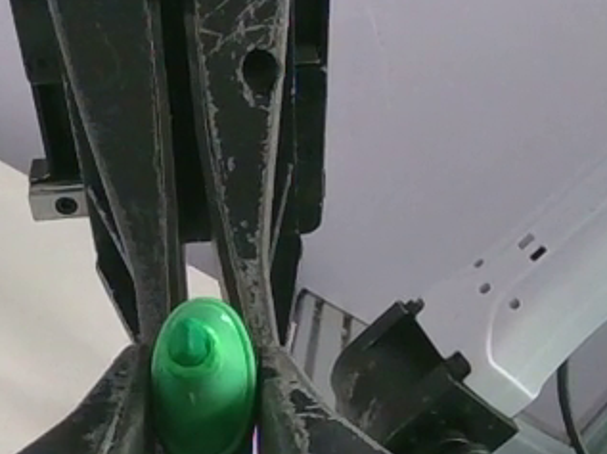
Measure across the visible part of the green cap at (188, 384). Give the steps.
Actual size ≈ 1.6 cm
Edge pixels: (152, 384), (255, 384)
Size in pixels = 255 - 152 = 103 px
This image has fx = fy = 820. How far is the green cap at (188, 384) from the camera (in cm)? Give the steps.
Distance = focal length × actual size / size in pixels = 820 × 1.6 / 103 = 12.7 cm
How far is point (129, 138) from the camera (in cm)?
16.2
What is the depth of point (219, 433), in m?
0.125
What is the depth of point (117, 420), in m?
0.107
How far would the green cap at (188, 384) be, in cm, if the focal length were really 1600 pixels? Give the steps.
Distance = focal length × actual size / size in pixels = 1600 × 1.6 / 103 = 24.9 cm
